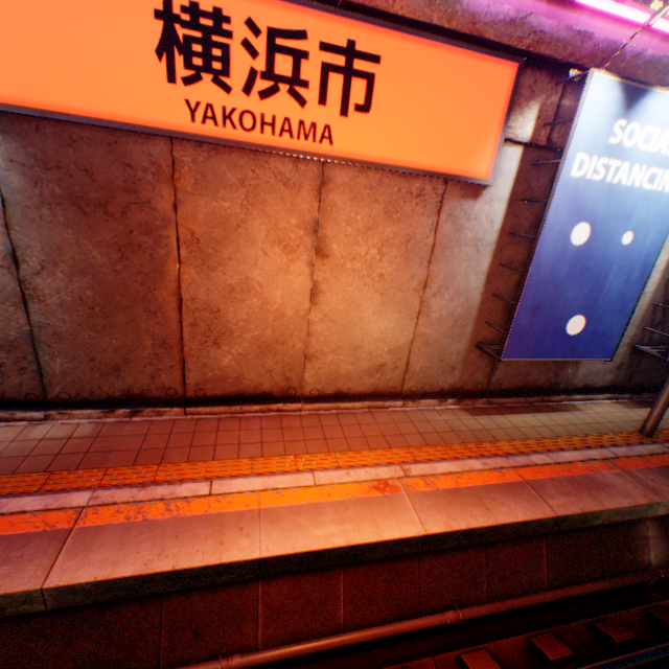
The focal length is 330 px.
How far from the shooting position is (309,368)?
6.05m

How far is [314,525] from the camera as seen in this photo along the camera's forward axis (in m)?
4.05

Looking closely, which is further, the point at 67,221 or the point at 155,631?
the point at 67,221

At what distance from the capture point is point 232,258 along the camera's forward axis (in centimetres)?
507

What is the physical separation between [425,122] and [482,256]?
7.96 ft

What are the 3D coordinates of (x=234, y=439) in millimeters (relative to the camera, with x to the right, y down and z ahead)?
(-1577, 1660, 5285)

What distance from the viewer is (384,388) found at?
6.60 metres

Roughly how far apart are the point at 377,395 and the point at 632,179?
549 cm

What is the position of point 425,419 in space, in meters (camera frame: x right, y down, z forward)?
(1.75, 1.63, 6.39)

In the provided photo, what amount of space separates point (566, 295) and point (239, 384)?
593 centimetres

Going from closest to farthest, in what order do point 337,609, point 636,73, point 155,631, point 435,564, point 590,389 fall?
point 155,631
point 337,609
point 435,564
point 636,73
point 590,389

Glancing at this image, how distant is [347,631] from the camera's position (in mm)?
3898

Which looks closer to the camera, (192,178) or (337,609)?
(337,609)

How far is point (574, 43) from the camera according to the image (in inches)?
188

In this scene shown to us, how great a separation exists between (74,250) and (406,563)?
6044 mm

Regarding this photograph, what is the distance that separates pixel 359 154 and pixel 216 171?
1.99 metres

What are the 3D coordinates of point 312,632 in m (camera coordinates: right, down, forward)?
(-0.26, 3.50, 3.92)

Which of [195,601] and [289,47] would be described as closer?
[195,601]

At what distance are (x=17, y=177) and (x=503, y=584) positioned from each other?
8244mm

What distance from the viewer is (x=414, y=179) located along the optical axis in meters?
5.21

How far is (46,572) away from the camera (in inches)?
128

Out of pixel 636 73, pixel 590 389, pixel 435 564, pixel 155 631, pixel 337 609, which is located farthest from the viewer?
pixel 590 389

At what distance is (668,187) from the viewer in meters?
5.50
